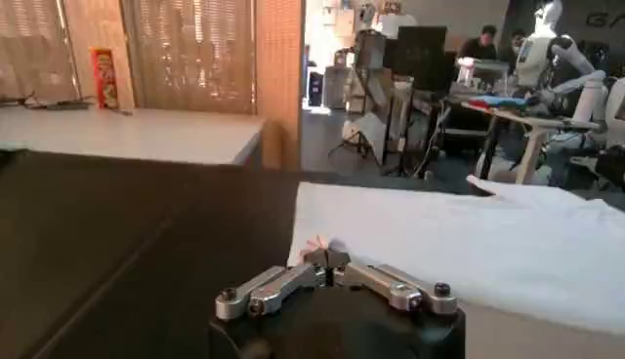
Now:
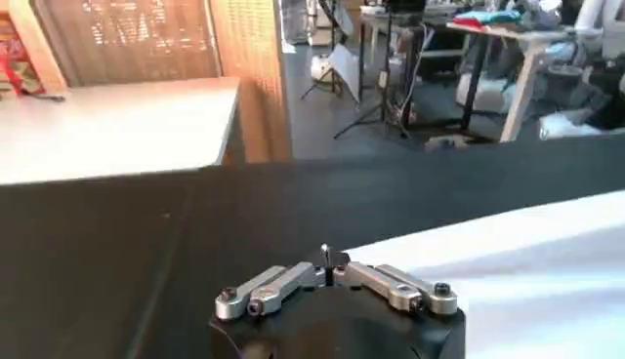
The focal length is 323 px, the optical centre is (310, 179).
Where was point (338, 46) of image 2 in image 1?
[369, 114]
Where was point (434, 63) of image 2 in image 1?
[458, 141]
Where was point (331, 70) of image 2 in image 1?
[359, 133]
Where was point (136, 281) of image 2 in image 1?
[159, 212]
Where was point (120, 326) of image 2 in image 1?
[144, 228]
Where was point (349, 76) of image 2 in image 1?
[374, 140]
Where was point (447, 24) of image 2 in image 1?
[462, 104]
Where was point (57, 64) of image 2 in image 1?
[132, 91]
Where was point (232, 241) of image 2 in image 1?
[226, 203]
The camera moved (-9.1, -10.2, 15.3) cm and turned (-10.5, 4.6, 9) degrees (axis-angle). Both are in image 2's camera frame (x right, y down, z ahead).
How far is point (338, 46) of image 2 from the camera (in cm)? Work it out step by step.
Same point in image 1: (369, 114)
Lens distortion: small
Without the rotation = (369, 114) rotated by (10.5, -4.6, -9) degrees = (329, 44)
Disparity in x = 329 - 338 = -9 px, too small to triangulate
Estimated depth ≈ 330.9 cm
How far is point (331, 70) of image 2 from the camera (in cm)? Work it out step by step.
Same point in image 1: (359, 133)
Lens distortion: small
Without the rotation = (359, 133) rotated by (10.5, -4.6, -9) degrees = (322, 66)
Disparity in x = 322 - 331 = -9 px, too small to triangulate
Estimated depth ≈ 359.5 cm
